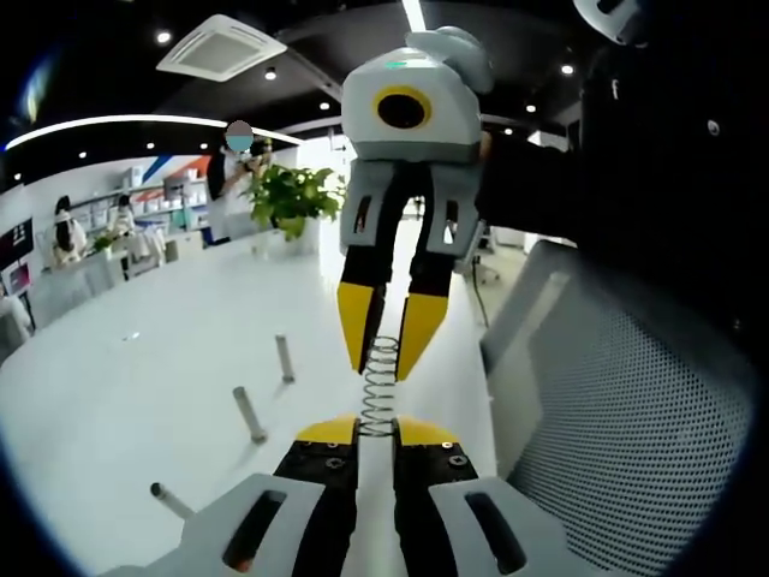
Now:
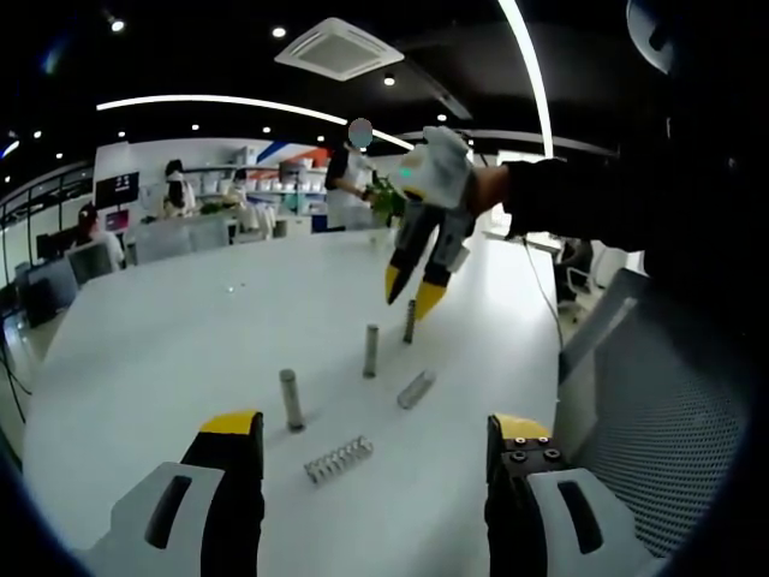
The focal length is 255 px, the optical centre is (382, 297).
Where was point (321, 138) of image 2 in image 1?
[204, 146]
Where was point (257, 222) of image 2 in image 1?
[147, 249]
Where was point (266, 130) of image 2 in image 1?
[150, 146]
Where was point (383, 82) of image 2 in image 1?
[265, 77]
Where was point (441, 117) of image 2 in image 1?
[324, 105]
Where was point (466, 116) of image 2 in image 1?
hidden
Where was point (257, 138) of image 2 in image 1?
[142, 156]
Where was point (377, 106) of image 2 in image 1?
[258, 103]
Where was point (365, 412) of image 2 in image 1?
hidden
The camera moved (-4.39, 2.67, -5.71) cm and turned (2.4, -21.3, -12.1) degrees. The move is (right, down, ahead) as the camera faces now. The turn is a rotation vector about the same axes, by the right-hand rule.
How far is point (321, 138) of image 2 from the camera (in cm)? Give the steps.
Same point in image 1: (204, 146)
Lens distortion: too large to triangulate
Depth by eye ≈ 438.4 cm
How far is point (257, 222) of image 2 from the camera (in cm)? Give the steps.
Same point in image 1: (147, 249)
Lens distortion: too large to triangulate
Depth by eye ≈ 254.2 cm
